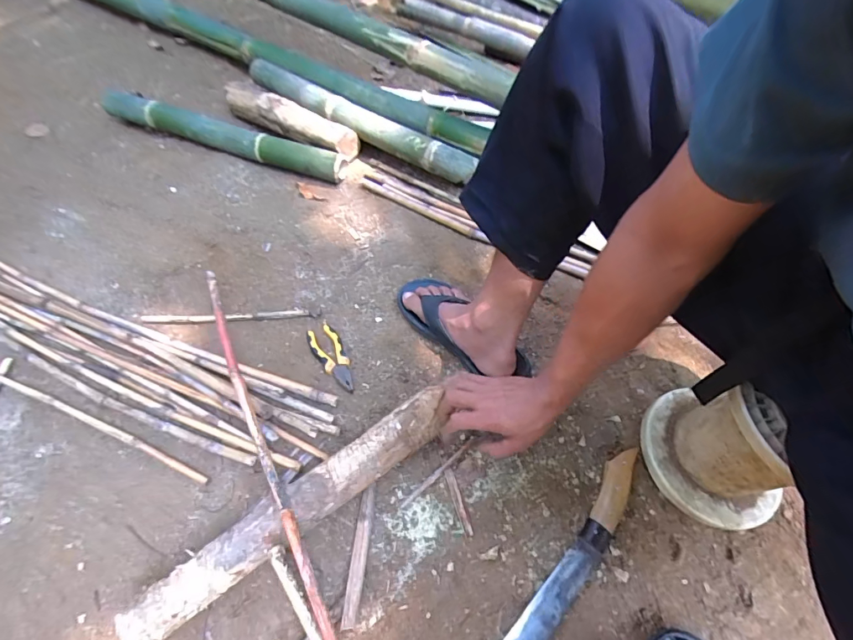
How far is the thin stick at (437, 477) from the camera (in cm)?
63.4
